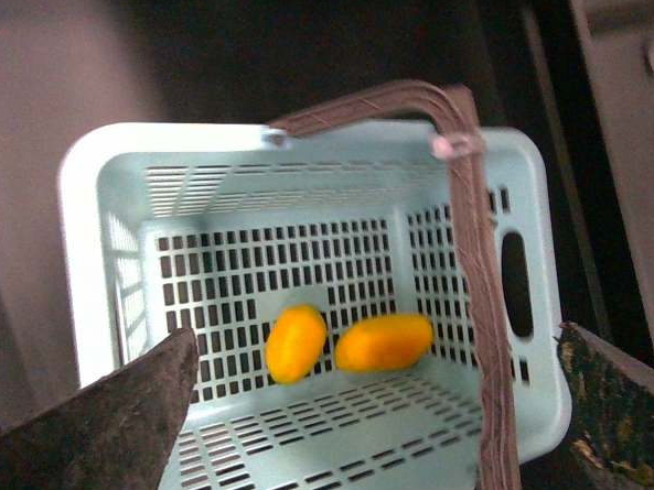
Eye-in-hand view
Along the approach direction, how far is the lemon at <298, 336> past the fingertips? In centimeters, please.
The lemon at <298, 336>: 25.7 cm.
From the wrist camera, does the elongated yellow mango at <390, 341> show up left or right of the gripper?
Right, judging by the image.
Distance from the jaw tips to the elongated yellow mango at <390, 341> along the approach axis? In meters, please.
0.289 m.
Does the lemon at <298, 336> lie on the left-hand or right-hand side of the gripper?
Left!
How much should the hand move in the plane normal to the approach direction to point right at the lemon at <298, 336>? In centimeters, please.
Shift 4.2 cm left and 23.1 cm down.
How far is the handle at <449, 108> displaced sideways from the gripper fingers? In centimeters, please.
My estimate is 5.3 cm right.
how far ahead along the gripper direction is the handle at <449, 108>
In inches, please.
Approximately 6.2 in.
